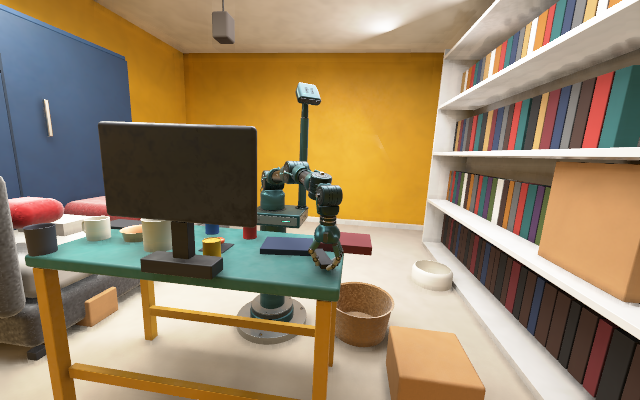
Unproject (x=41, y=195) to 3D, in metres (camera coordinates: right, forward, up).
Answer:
(-2.180, 2.036, 0.035)

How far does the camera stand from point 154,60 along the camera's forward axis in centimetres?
374.4

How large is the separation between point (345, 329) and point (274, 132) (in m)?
3.482

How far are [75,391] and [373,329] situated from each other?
153.1 centimetres

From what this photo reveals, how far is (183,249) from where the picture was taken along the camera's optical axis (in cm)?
88.7

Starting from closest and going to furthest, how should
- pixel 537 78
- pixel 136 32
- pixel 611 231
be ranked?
pixel 611 231 < pixel 537 78 < pixel 136 32

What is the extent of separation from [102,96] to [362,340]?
309.1 cm

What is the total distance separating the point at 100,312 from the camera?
5.651 ft

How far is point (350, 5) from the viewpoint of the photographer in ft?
8.939

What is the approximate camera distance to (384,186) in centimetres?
426.8

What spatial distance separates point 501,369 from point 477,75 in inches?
104.38

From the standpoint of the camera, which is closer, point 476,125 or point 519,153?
point 519,153

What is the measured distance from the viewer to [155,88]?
12.456 ft

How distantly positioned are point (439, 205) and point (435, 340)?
1.926 metres

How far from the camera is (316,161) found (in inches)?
171.09

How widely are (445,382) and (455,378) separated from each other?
5.5 centimetres

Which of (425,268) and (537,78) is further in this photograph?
(425,268)

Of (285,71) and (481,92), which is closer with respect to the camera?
(481,92)

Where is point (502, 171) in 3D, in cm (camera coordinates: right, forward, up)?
(173.2, 246.8, 27.0)

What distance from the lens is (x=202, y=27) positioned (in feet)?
11.071

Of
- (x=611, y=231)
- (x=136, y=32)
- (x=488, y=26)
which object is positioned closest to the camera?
(x=611, y=231)

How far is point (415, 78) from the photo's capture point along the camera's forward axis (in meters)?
3.933

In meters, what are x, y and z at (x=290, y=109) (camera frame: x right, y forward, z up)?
(-0.483, 4.256, 1.481)
